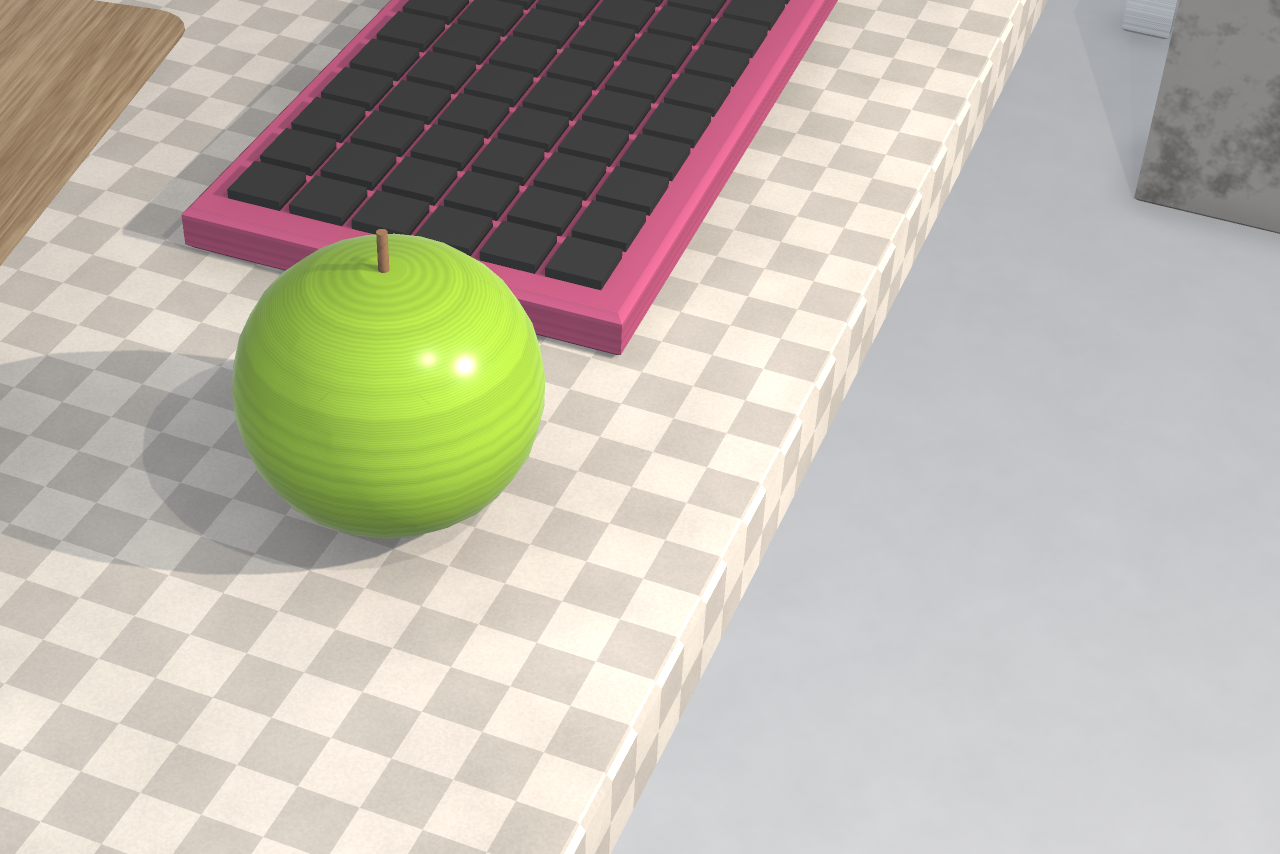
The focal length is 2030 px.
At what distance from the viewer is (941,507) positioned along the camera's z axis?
1572mm

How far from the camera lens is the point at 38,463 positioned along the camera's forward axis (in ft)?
1.635

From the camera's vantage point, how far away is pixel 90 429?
50.9cm

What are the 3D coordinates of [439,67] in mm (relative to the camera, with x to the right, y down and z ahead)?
(-61, -109, 618)

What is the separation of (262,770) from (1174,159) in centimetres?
158.5

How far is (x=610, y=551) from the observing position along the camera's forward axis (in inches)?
18.98

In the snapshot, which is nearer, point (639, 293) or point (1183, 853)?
point (639, 293)

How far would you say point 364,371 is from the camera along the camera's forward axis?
17.27 inches

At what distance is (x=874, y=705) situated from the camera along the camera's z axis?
4.632ft

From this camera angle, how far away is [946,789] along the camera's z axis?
1357 millimetres

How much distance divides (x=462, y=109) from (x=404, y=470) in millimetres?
187

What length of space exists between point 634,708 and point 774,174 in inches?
8.65

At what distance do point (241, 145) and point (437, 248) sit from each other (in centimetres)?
17.0

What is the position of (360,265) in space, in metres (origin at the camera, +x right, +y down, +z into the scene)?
(-0.062, -0.036, 0.454)

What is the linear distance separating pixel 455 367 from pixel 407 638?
64mm

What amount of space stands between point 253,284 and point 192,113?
93mm

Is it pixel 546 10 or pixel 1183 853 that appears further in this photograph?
pixel 1183 853

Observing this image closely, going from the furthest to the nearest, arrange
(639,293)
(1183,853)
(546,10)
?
(1183,853) → (546,10) → (639,293)

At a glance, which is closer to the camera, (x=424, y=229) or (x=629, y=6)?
(x=424, y=229)

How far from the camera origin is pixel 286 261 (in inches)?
21.99

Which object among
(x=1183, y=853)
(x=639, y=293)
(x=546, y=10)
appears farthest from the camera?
(x=1183, y=853)

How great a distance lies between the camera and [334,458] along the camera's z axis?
44.3 cm

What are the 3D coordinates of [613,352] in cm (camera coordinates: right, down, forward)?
(-0.7, -2.0, 53.7)
